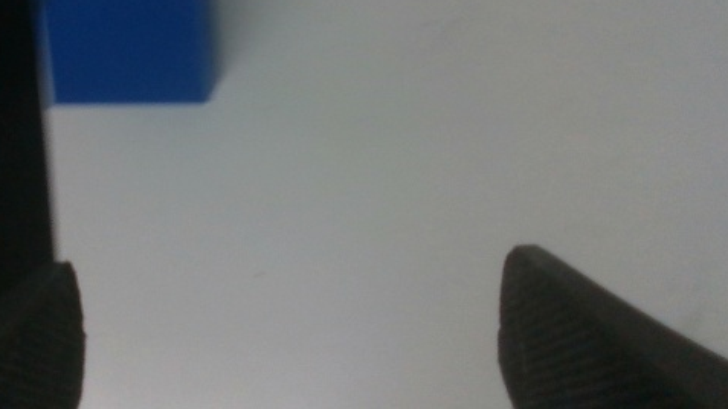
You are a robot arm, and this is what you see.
Query: My fingers vs the blue cube at pixel (x=124, y=22): how far apart, left to right?
Result: left by 4.8 cm
Query: How much farther forward along the gripper's axis is the blue cube at pixel (x=124, y=22) than the fingertips?
Result: about 10.3 cm
Query: What is the up/down distance the TCP must travel in the tool frame to align with the blue cube at pixel (x=124, y=22)?
Result: up by 3.0 cm
